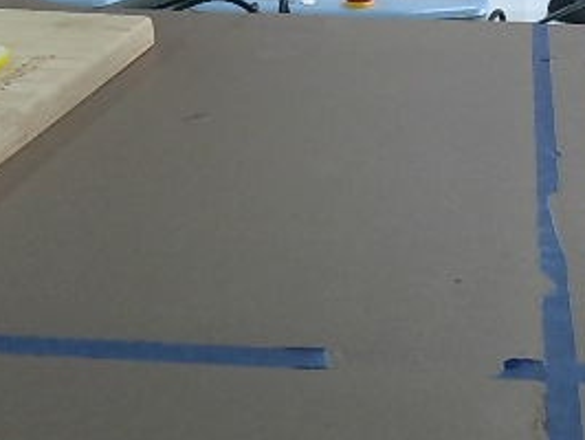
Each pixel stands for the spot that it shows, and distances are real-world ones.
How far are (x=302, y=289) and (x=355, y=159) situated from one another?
4.65 inches

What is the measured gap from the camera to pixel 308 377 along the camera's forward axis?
0.31 meters

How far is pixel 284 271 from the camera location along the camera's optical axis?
1.205 ft

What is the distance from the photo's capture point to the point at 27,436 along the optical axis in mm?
292

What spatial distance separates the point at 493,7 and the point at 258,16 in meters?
0.50

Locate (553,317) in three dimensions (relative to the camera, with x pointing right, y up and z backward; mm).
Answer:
(86, -33, -330)

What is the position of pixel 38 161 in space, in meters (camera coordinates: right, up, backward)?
(-0.110, 0.026, -0.468)

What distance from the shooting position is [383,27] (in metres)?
0.65

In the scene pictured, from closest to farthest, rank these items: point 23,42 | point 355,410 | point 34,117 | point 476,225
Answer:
1. point 355,410
2. point 476,225
3. point 34,117
4. point 23,42

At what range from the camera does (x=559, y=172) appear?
435mm

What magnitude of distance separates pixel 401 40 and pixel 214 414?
38.2cm

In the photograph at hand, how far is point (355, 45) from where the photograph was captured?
619 millimetres

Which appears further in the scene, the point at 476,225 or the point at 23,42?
the point at 23,42

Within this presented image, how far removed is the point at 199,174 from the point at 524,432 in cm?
21.3

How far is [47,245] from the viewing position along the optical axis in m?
0.40

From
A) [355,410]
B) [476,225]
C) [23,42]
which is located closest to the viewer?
[355,410]

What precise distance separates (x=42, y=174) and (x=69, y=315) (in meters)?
0.12

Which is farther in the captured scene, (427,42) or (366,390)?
(427,42)

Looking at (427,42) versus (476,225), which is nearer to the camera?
(476,225)

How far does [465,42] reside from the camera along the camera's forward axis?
2.031ft

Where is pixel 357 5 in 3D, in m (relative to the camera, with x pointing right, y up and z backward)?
(0.062, 0.207, -0.974)

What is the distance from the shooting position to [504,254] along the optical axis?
0.37 meters

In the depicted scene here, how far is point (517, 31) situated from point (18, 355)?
41.3cm
